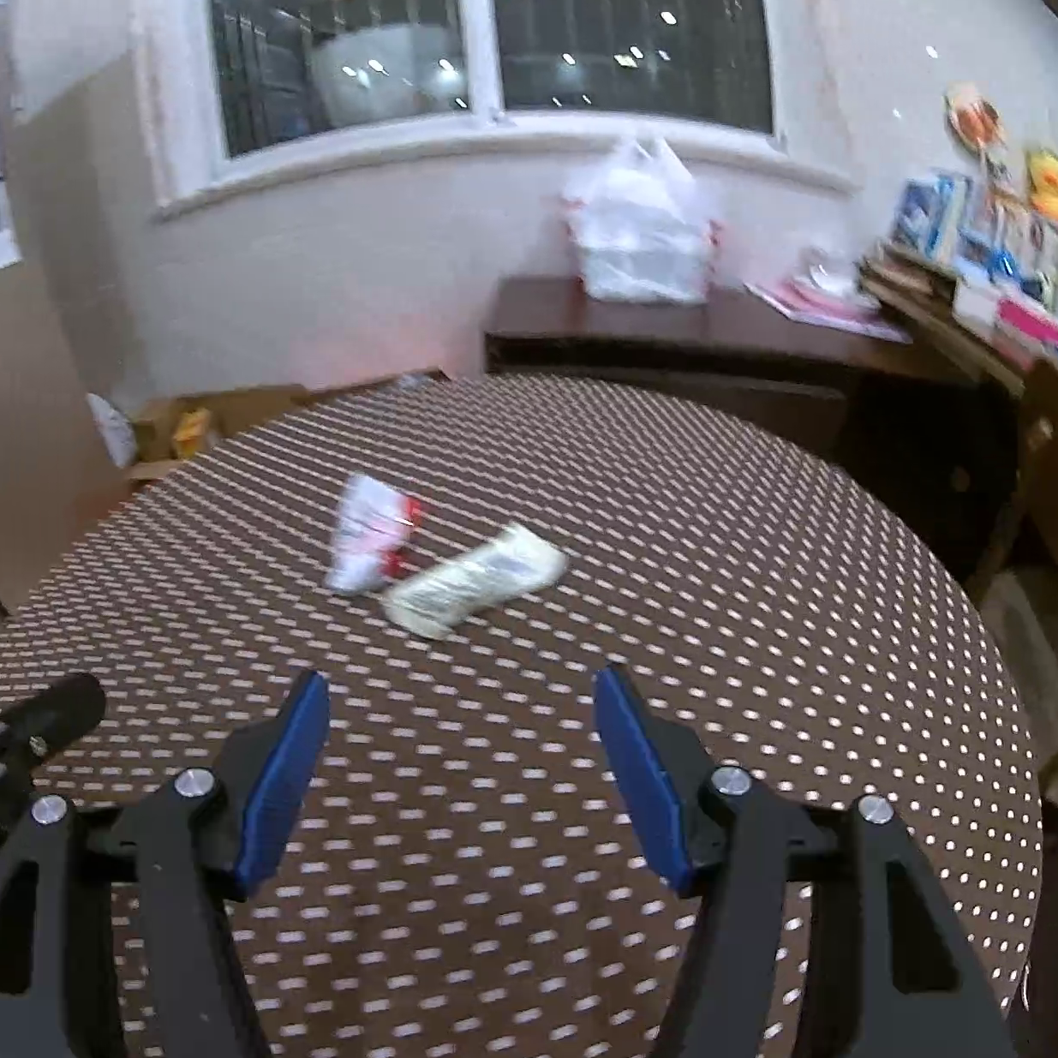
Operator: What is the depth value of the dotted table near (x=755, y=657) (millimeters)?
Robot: Roughly 185 millimeters.
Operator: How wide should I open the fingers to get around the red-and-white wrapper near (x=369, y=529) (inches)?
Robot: Roughly 1.4 inches.
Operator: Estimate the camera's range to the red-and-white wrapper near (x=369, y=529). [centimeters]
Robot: Roughly 24.9 centimeters.
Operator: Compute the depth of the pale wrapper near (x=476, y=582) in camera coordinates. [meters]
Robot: Roughly 0.231 meters.
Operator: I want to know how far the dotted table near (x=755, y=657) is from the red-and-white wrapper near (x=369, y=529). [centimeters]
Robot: Roughly 18.2 centimeters.
